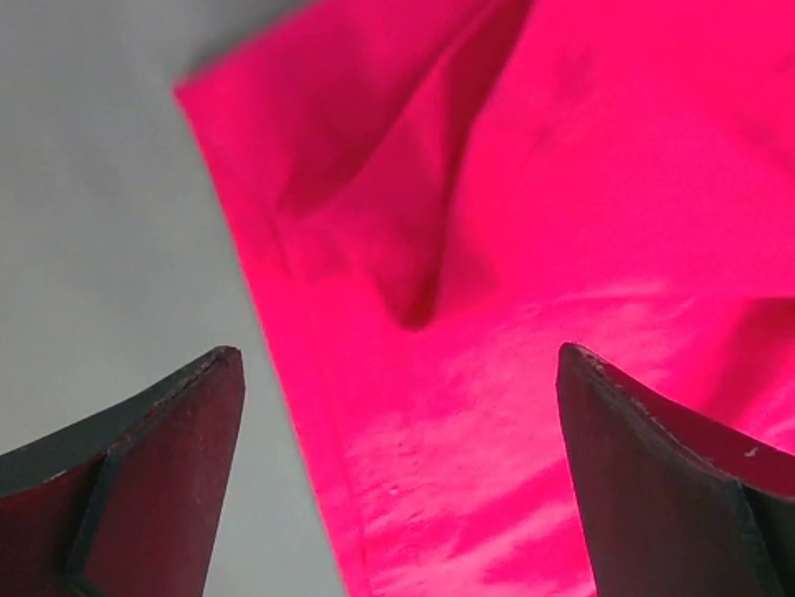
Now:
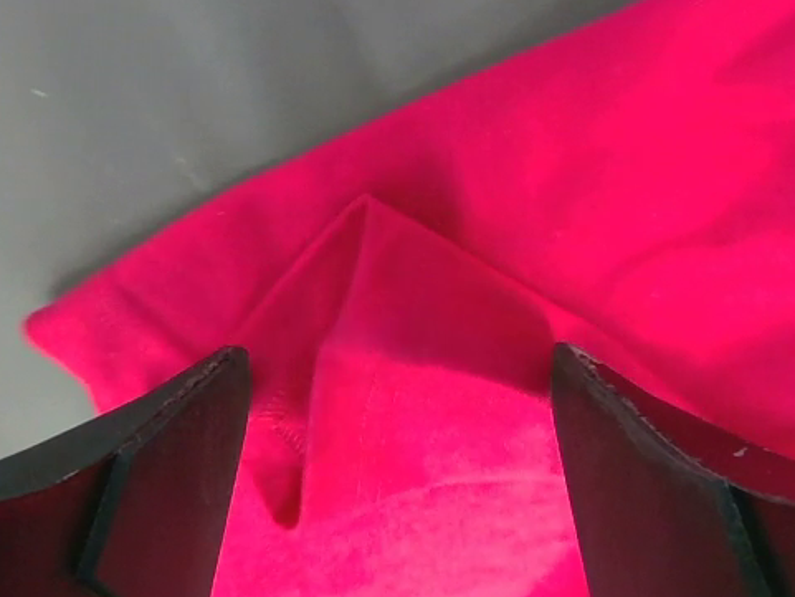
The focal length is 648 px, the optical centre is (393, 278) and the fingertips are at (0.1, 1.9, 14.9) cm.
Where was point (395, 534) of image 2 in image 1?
[502, 358]
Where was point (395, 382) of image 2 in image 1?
[537, 188]
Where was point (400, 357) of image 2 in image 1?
[548, 152]
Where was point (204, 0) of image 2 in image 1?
out of view
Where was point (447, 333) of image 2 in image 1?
[596, 130]
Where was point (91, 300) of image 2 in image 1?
[227, 79]
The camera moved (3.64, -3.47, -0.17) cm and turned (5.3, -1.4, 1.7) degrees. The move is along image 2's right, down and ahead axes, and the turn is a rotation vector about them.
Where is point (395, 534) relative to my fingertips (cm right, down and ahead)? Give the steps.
Same point in image 1: (502, 358)
Lens distortion: small
Corrected for the turn = (502, 358) rotated by (-5.3, 1.4, -1.7) degrees = (523, 417)
Disparity in x = 523 - 395 = 128 px
Pixels from centre = 523 - 393 = 130 px
Depth = (focal length · move right - pixels from centre · move ahead) / disparity = (648 · 3.64 - 130 · (-0.17)) / 128 = (2358.72 - (-22.1)) / 128 = 2380.82 / 128 = 18.6 cm
Right of the camera = (x - centre x) · depth / focal length = (395 - 393) · 18.6 / 648 = 0.1 cm
Down from the camera = (y - centre y) · depth / focal length = (534 - 278) · 18.6 / 648 = 7.3 cm
Offset = (right, down, depth) - fingertips = (0.1, 7.3, 18.6) - (0.1, 1.9, 14.9) = (0.0, 5.4, 3.7) cm
If I closed now, would that point be between the fingertips? no
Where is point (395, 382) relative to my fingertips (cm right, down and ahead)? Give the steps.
Same point in image 1: (537, 188)
Lens distortion: small
Corrected for the turn = (537, 188) rotated by (-5.3, 1.4, -1.7) degrees = (551, 244)
Disparity in x = 551 - 395 = 156 px
Pixels from centre = 551 - 393 = 158 px
Depth = (focal length · move right - pixels from centre · move ahead) / disparity = (648 · 3.64 - 158 · (-0.17)) / 156 = (2358.72 - (-26.86)) / 156 = 2385.58 / 156 = 15.3 cm
Right of the camera = (x - centre x) · depth / focal length = (395 - 393) · 15.3 / 648 = 0.0 cm
Down from the camera = (y - centre y) · depth / focal length = (382 - 278) · 15.3 / 648 = 2.5 cm
Offset = (right, down, depth) - fingertips = (0.0, 2.5, 15.3) - (0.1, 1.9, 14.9) = (-0.1, 0.6, 0.4) cm
If I closed now, would that point be between the fingertips? yes
